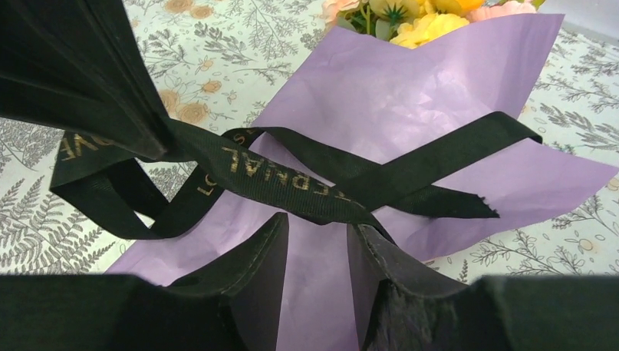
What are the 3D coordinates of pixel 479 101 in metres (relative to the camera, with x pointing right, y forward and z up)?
(0.115, 0.221, 0.050)

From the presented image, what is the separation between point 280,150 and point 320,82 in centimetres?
6.7

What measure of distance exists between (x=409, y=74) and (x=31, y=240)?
32.6 centimetres

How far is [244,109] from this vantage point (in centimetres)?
33.6

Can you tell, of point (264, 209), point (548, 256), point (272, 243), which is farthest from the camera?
point (548, 256)

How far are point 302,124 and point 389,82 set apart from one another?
0.070m

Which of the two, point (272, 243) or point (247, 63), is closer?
point (272, 243)

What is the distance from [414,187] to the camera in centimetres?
20.3

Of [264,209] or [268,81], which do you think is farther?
[268,81]

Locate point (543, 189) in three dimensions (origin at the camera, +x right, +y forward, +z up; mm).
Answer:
(130, 179, -8)

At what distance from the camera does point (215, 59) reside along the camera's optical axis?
380 millimetres

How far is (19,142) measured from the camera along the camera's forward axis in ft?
1.088

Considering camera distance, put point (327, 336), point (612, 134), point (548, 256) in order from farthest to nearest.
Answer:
point (612, 134), point (548, 256), point (327, 336)

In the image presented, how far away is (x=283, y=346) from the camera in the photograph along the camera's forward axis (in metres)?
0.175

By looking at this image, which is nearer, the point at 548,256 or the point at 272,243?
the point at 272,243

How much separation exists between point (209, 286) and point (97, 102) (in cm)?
8.7

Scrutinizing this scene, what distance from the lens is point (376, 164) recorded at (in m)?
0.218

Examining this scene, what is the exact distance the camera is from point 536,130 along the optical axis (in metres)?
0.298

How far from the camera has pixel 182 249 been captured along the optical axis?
0.199 meters

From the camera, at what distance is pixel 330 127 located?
239 millimetres

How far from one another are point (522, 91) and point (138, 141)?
264 millimetres

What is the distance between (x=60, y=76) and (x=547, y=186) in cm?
22.6

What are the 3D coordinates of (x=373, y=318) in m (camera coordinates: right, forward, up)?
(0.015, 0.079, -0.034)
